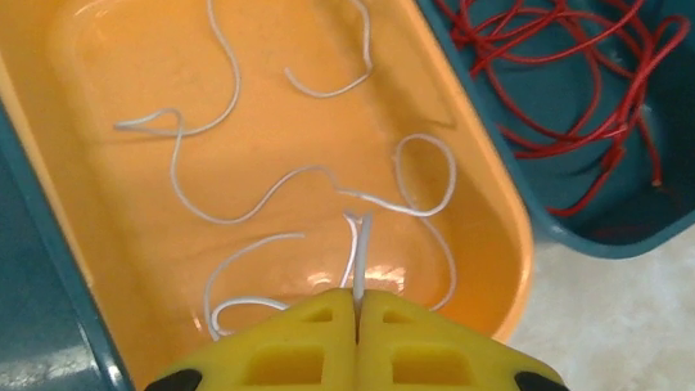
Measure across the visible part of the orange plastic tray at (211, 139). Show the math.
Real size: about 16.0 cm
Edges: (55, 212), (432, 38)
Apparent size = sqrt((432 - 55)^2 + (212 - 38)^2) = 415 px
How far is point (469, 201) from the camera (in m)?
0.234
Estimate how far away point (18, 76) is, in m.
0.185
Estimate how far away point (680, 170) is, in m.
0.290
